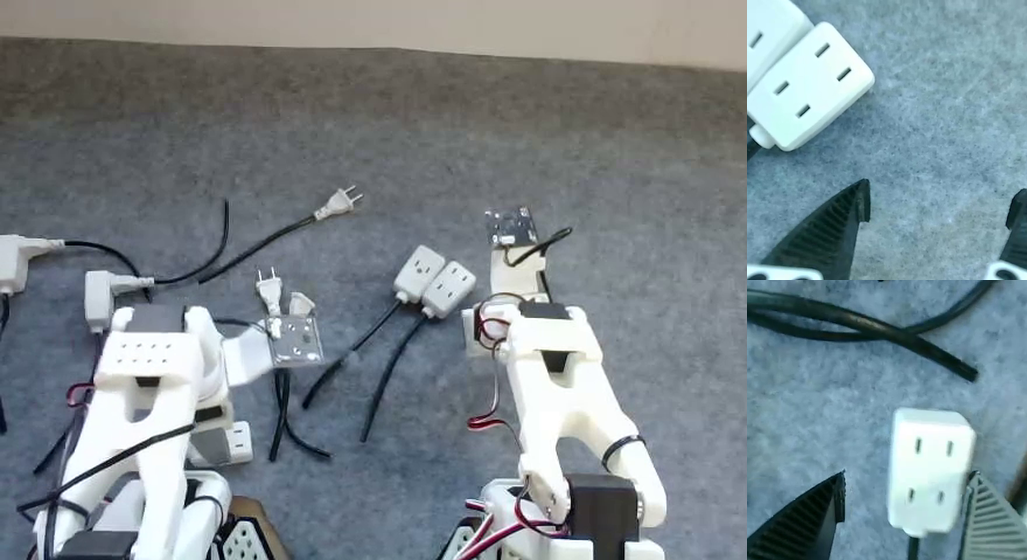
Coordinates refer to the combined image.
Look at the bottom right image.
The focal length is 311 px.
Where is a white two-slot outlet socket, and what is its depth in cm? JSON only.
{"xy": [930, 471], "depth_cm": 11.8}
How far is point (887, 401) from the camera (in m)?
0.13
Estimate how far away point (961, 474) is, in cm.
11.8
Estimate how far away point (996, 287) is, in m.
0.11
